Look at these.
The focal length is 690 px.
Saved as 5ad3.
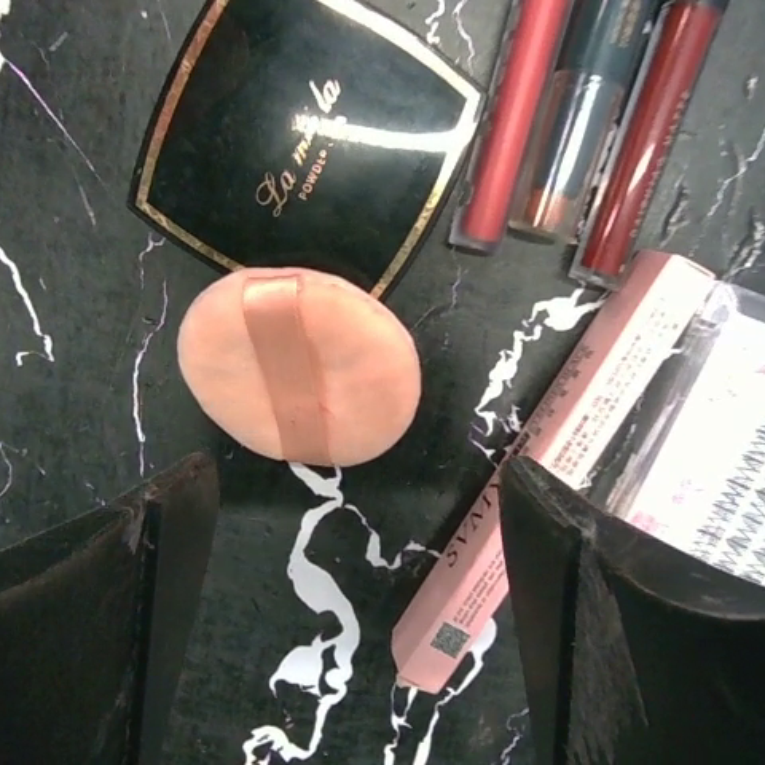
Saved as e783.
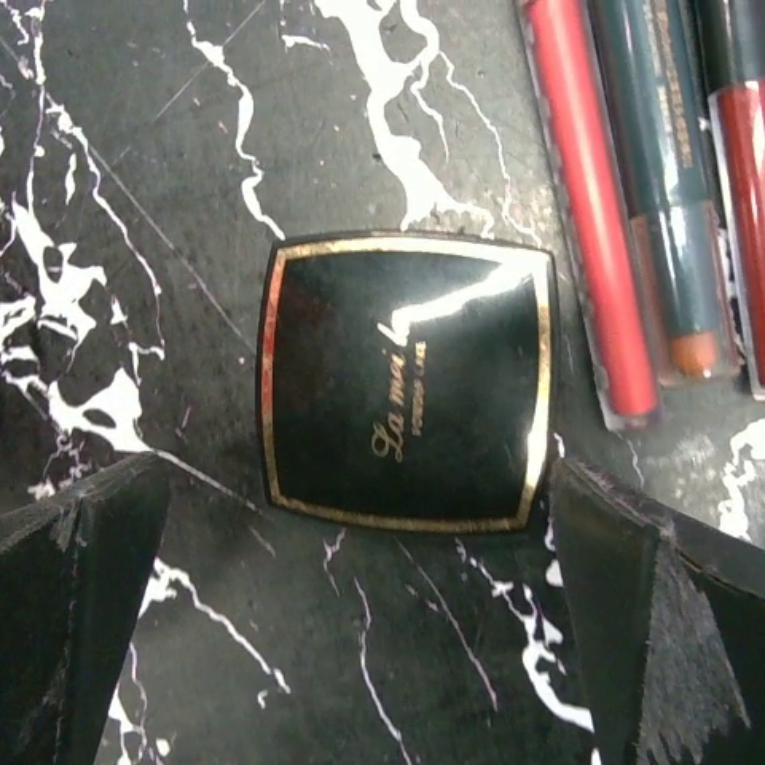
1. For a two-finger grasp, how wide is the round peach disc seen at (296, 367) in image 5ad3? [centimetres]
~5.7cm
